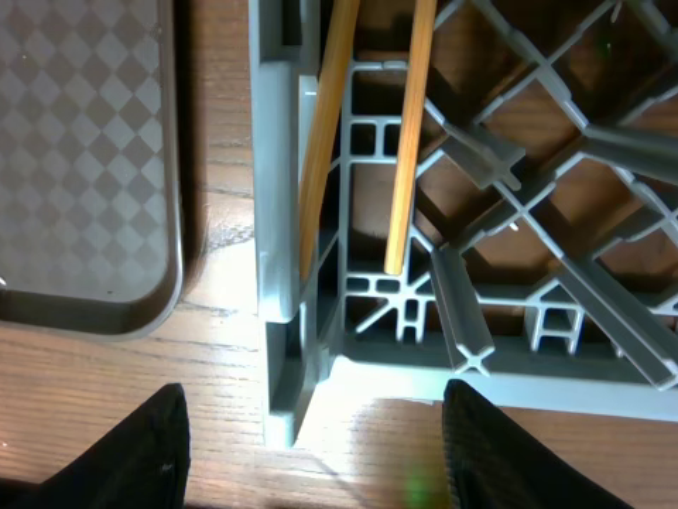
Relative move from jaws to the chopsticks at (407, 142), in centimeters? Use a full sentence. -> For the jaws to reach the chopsticks at (407, 142), they need to travel 3.4cm to the right, 3.6cm up and 10.7cm forward.
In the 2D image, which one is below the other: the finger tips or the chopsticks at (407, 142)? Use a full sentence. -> In the 2D image, the finger tips are below the chopsticks at (407, 142).
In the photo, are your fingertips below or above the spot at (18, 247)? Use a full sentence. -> In the photo, the fingertips are below the spot at (18, 247).
